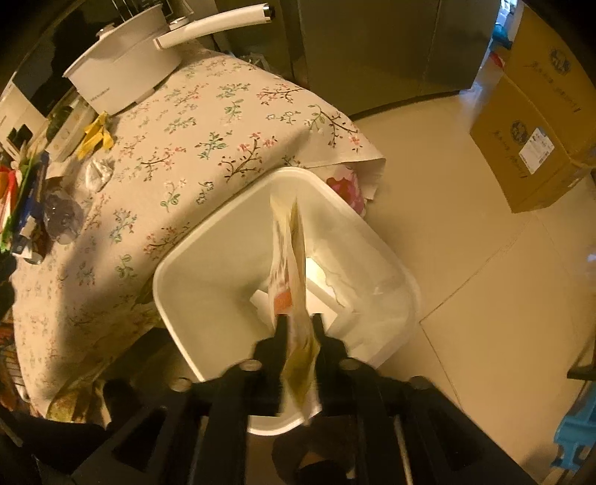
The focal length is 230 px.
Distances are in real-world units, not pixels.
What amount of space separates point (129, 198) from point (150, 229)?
6.6 cm

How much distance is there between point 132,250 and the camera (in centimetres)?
18.1

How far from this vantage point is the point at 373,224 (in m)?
0.489

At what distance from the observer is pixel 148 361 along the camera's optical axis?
0.466 m

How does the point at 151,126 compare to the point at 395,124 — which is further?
the point at 395,124

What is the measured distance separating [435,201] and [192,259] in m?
0.546

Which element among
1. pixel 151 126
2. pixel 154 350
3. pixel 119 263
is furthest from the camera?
pixel 154 350

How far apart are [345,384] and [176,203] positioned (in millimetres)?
197

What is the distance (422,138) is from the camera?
545 millimetres

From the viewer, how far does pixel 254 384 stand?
0.236 ft

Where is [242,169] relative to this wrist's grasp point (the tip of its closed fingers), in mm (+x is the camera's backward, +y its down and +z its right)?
(-69, -124, -54)

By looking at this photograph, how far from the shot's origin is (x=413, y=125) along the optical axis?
0.560 m

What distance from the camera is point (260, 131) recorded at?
197 millimetres

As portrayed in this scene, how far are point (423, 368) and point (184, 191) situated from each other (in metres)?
0.521

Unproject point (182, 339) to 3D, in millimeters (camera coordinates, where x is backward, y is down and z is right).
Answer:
(-207, 79, -121)

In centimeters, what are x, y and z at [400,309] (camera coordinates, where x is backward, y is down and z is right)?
(-21.0, 4.6, 10.1)

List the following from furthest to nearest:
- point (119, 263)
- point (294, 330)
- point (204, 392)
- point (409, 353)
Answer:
point (409, 353)
point (119, 263)
point (294, 330)
point (204, 392)

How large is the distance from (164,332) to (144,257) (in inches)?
15.15

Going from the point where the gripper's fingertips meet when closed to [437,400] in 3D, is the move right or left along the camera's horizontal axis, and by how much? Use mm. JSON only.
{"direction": "right", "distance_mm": 46}

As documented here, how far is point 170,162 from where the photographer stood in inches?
8.00

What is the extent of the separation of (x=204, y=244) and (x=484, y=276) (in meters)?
0.598

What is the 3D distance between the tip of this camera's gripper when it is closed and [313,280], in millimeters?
330

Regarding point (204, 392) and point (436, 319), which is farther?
point (436, 319)

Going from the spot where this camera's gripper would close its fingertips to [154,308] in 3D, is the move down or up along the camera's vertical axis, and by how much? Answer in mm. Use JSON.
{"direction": "down", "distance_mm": 32}

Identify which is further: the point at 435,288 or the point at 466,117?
the point at 466,117

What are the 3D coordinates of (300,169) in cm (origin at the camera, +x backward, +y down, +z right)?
(-23.5, -10.0, 0.1)

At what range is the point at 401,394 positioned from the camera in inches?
2.59
